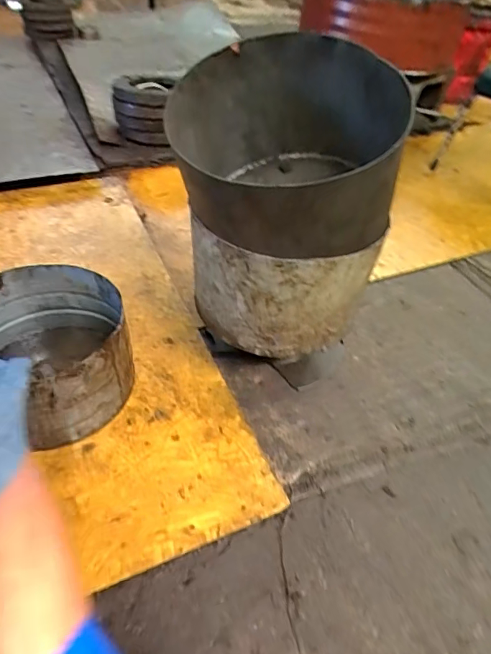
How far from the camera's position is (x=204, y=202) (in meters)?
0.520

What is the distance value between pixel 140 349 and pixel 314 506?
40.4cm

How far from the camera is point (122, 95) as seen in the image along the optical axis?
1.314 metres

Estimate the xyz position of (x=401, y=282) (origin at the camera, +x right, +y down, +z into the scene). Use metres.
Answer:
(0.360, -0.102, 1.023)

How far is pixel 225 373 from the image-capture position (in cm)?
79.1

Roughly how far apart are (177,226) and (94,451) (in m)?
0.655

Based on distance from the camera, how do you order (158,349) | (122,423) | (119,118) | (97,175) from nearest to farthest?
(122,423)
(158,349)
(97,175)
(119,118)

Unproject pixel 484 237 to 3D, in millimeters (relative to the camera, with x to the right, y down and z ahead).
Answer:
(657, -245, 1220)

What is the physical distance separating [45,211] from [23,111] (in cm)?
67.5

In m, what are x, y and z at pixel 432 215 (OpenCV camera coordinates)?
(0.530, -0.316, 1.261)

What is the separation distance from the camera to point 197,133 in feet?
2.182

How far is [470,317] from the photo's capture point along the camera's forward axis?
3.115 ft

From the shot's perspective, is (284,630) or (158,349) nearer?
(284,630)

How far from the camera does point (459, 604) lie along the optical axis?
539mm

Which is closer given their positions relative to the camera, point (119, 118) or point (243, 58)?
point (243, 58)

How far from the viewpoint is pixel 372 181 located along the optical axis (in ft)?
1.512

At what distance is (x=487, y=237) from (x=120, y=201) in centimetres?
100.1

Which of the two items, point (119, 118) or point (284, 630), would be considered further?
point (119, 118)

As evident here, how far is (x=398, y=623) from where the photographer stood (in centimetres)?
52.2

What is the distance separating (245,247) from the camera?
0.550 m

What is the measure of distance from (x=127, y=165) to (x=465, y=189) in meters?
1.061

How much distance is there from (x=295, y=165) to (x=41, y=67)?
6.508 ft

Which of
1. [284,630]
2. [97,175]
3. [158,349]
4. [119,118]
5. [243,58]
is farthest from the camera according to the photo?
[119,118]
